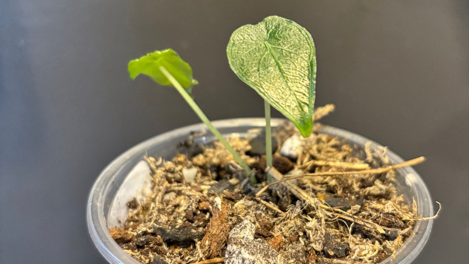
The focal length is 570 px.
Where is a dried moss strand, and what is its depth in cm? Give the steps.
Position in the image: (343, 174)
Edge pixels: (256, 192), (424, 160)
Apparent span = √((424 - 256)² + (192 - 160)²) = 171 px
Actual span ≈ 5.6 cm
Depth = focal length × actual span / apparent span = 570 × 5.6 / 171 = 18.7 cm
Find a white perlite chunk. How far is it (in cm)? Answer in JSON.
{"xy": [250, 256], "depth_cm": 15.1}
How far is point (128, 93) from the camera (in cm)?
25.9
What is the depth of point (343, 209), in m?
0.174
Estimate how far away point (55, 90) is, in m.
0.255
